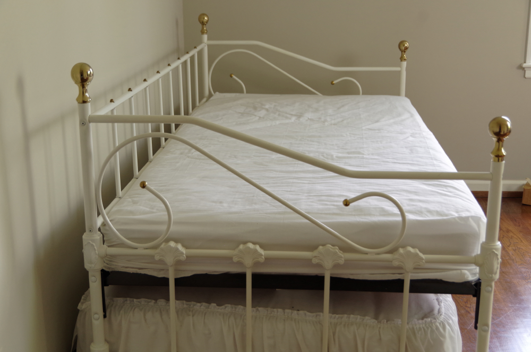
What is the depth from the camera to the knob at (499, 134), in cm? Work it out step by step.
Edge pixels: (499, 116), (499, 162)
Physical size across the line of sight ≈ 11.3 cm
Size in the image = 162 − 116 = 46 px
Focal length ≈ 680 px
Depth = focal length × physical size / size in the image = 680 × 11.3 / 46 = 167.0 cm
